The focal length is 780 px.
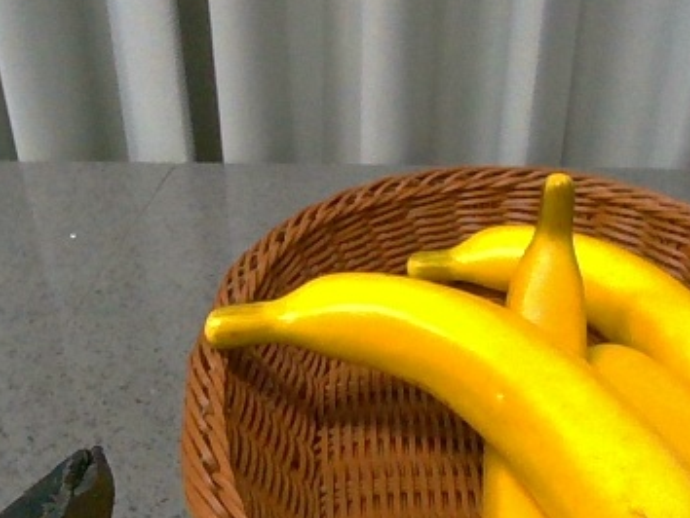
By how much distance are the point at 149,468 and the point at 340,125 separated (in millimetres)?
402

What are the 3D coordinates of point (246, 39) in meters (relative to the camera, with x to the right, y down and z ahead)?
(-0.076, -0.169, 0.607)

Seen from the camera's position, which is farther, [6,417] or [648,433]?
[6,417]

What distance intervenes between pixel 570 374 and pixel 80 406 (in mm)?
228

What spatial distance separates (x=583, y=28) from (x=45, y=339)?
1.530 feet

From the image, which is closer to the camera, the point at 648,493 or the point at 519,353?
the point at 648,493

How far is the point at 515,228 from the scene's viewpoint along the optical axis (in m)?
0.415

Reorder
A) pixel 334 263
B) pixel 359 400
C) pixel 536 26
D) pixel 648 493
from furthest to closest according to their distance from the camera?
pixel 536 26 > pixel 334 263 > pixel 359 400 > pixel 648 493

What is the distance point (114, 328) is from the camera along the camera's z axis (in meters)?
0.419

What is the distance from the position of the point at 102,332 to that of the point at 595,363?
9.99 inches

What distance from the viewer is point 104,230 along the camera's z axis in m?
0.529

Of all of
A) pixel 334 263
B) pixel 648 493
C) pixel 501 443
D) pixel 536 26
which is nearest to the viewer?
pixel 648 493

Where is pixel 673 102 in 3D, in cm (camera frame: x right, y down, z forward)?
(26.6, -12.7, 63.2)

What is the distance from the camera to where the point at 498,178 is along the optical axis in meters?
0.429

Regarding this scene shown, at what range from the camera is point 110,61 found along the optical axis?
65.7 centimetres

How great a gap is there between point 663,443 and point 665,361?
108 mm

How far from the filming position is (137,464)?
32.6 centimetres

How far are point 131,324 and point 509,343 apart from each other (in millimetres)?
235

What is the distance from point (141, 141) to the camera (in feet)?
2.156

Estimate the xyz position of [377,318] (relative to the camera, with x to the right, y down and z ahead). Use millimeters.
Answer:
(12, 22, 282)

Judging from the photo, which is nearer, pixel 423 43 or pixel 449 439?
pixel 449 439

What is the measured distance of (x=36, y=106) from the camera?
63.8cm

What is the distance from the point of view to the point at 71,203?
57.0 cm
